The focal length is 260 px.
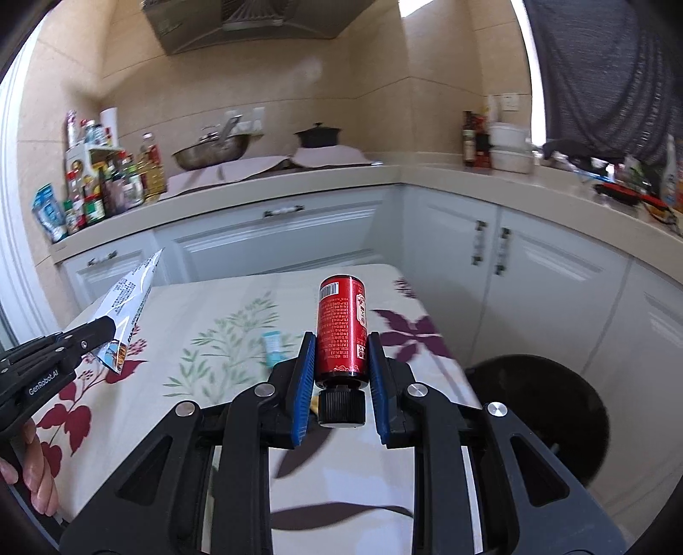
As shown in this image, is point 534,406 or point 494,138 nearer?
point 534,406

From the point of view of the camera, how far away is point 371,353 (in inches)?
4.00

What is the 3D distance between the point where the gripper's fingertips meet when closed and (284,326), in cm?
25.1

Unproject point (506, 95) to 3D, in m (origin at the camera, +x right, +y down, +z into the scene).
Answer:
(0.720, -0.792, 0.786)

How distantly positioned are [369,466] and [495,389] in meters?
0.29

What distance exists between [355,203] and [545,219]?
1.849 ft

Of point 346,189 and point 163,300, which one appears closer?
point 163,300

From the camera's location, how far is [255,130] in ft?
3.34

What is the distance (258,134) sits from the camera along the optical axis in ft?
3.44

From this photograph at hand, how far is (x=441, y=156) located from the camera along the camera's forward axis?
929mm

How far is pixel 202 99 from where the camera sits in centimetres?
90.1

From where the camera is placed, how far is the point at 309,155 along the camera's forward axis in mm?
812

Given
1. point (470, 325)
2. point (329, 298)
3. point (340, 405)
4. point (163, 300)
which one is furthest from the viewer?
point (470, 325)

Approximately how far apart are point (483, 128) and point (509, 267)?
2.228 ft

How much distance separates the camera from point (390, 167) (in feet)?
2.62

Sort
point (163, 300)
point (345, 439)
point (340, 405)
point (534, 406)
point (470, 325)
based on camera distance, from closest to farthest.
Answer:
point (340, 405), point (345, 439), point (534, 406), point (163, 300), point (470, 325)

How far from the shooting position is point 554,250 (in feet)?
1.35

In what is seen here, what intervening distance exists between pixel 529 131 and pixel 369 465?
1162 millimetres

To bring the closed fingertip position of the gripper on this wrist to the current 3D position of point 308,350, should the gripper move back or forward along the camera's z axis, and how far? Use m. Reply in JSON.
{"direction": "back", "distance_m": 0.028}

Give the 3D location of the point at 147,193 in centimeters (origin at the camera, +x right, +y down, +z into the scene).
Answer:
(-74.7, -31.5, 77.0)

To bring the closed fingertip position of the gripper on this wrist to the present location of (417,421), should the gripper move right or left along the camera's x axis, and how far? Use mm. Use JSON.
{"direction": "right", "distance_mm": 21}

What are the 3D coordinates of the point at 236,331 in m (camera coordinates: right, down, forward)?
(-0.155, 0.081, 0.358)

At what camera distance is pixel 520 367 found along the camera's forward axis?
0.34m

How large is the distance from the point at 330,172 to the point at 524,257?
570mm

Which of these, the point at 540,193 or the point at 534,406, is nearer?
the point at 534,406

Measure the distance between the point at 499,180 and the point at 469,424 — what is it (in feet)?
1.88

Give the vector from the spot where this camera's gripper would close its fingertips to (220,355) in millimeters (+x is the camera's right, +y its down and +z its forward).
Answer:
(-161, 69, 180)
